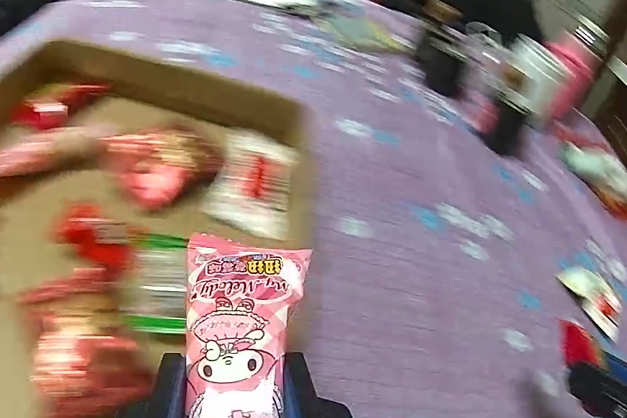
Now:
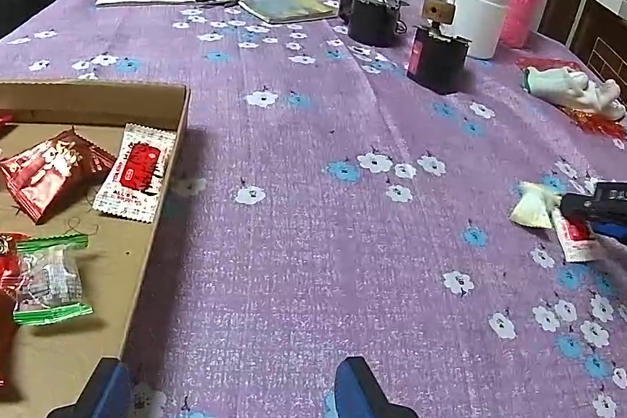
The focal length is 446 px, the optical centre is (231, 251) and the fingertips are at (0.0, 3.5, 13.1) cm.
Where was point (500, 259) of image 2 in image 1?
[547, 323]
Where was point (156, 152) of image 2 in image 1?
[276, 165]
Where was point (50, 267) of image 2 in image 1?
[171, 269]
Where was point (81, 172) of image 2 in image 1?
[194, 169]
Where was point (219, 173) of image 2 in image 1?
[322, 197]
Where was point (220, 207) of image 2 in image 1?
[326, 234]
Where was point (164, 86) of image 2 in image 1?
[275, 95]
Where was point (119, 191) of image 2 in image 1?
[235, 198]
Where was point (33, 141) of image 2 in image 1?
[138, 122]
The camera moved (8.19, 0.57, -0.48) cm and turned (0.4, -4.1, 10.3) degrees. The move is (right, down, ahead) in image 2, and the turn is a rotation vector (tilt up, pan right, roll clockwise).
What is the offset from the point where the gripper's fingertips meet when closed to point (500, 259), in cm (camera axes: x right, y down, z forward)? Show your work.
Same point in image 1: (547, 323)
Lens distortion: too large to triangulate
Depth: about 25.6 cm
Right of the camera: about 17.8 cm
Down from the camera: about 0.6 cm
Offset = (right, down, depth) - fingertips = (17.8, 0.6, 25.6) - (0.0, 3.5, 13.1) = (17.8, -2.9, 12.5) cm
Is that point where the fingertips would close? no
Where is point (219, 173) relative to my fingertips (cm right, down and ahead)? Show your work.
Same point in image 1: (322, 197)
Lens distortion: small
Corrected for the turn = (322, 197) rotated by (-0.4, 4.1, -10.3) degrees = (344, 181)
Shift in x = 344 - 219 = 125 px
Pixels from centre = 344 - 231 = 113 px
Depth = (focal length * move right - pixels from centre * move ahead) / shift = (446 * 8.19 - 113 * (-0.48)) / 125 = (3652.74 - (-54.24)) / 125 = 3706.98 / 125 = 29.7 cm
Right of the camera = (x - centre x) * depth / focal length = (219 - 231) * 29.7 / 446 = -0.8 cm
Down from the camera = (y - centre y) * depth / focal length = (173 - 251) * 29.7 / 446 = -5.2 cm
Offset = (right, down, depth) - fingertips = (-0.8, -5.2, 29.7) - (0.0, 3.5, 13.1) = (-0.8, -8.7, 16.6) cm
Is that point where the fingertips would close? no
